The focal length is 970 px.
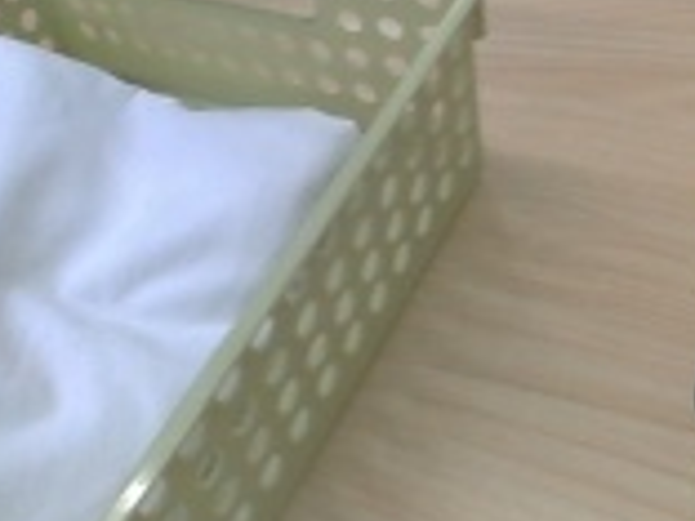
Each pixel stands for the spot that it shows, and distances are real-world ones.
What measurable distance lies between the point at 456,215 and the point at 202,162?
8.5cm

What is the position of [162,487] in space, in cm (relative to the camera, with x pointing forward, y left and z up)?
(21.2, 4.1, -4.9)

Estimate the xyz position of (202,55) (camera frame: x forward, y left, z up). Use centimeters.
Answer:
(37.1, 5.7, 8.0)

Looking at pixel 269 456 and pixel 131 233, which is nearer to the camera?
pixel 269 456

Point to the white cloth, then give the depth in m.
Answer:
[86,300], 0.292 m

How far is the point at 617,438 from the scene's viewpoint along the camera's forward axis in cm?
27.4

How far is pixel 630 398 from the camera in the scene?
280 millimetres

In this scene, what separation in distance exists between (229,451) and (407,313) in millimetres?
95

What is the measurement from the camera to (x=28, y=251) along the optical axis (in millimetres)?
287

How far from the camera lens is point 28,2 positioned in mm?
384

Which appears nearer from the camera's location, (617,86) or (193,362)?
(193,362)

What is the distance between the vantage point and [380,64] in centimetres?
32.5

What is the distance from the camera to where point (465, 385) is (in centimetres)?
29.1

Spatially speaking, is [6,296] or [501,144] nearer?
[6,296]

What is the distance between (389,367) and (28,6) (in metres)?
0.218

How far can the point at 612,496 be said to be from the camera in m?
0.265

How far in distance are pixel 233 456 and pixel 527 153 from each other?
6.32 inches

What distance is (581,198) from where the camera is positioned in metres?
0.325
